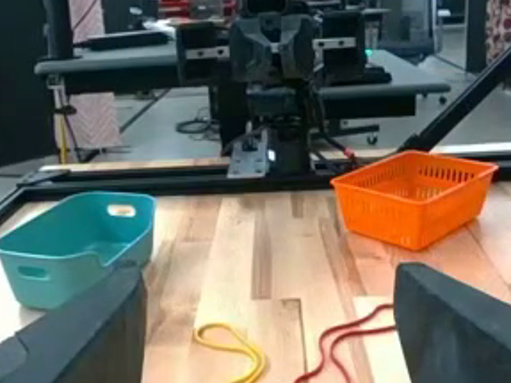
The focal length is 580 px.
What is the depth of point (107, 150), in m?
4.00
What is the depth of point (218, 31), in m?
0.60
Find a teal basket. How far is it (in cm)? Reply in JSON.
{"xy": [91, 236], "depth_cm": 62.4}
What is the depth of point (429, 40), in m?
4.81
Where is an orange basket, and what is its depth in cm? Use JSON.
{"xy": [406, 209], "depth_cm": 54.8}
